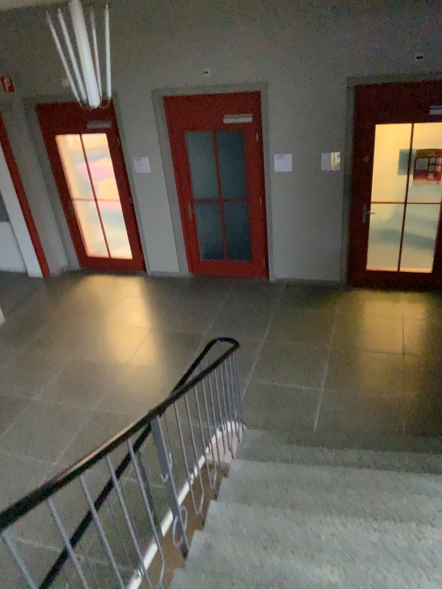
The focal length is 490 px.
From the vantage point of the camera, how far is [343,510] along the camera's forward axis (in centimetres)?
278

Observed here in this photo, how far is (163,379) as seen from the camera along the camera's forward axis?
192 inches

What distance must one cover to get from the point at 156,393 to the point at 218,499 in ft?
6.24

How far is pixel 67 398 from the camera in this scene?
490cm

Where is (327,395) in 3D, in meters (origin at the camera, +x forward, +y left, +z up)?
(4.57, -1.00, -1.01)

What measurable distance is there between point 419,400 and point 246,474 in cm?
195

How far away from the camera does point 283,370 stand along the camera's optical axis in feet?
16.3

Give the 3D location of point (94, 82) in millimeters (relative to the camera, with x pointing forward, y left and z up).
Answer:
(3582, 920, 1505)

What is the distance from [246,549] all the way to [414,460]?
1.73 metres

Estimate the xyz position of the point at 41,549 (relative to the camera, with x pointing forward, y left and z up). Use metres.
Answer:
(3.34, 1.22, -1.79)

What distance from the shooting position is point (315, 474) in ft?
10.8

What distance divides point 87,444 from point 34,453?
0.48 m

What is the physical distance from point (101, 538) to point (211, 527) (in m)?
0.60

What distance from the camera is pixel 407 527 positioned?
262cm

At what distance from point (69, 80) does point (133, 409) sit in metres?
2.86

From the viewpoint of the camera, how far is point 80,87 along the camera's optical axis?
140 inches

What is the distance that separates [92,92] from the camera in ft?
11.8

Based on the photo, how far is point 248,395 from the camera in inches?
185
